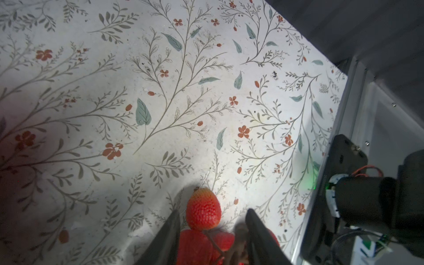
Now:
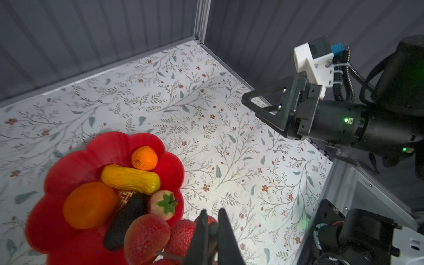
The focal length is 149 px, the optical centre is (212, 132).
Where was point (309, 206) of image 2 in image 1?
[317, 150]
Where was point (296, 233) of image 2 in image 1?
[298, 198]
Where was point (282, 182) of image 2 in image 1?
[275, 117]
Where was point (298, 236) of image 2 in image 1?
[302, 201]
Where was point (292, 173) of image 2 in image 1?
[289, 100]
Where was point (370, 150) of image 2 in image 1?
moved
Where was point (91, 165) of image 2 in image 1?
out of view
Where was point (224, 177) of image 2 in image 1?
[158, 123]
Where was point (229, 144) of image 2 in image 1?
[167, 54]
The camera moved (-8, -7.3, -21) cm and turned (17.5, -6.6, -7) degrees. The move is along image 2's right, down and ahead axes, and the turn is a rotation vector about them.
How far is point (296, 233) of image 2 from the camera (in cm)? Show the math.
Match in image 1: (298, 198)
Lens distortion: small, but non-square pixels can throw off triangulation
Depth ≈ 37.1 cm
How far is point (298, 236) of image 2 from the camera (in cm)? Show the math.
Match in image 1: (302, 201)
Lens distortion: small, but non-square pixels can throw off triangulation
Depth ≈ 36.9 cm
